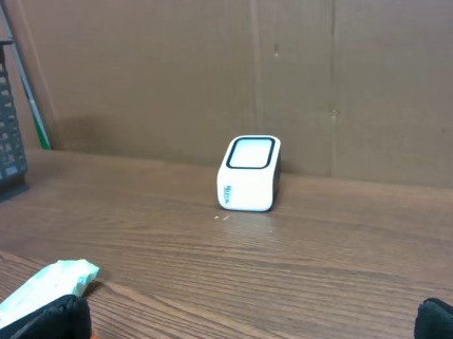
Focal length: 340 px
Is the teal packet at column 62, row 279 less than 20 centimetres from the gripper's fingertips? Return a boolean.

False

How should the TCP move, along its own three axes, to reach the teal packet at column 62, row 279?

Left: 21.0 centimetres, down: 17.3 centimetres, forward: 22.4 centimetres

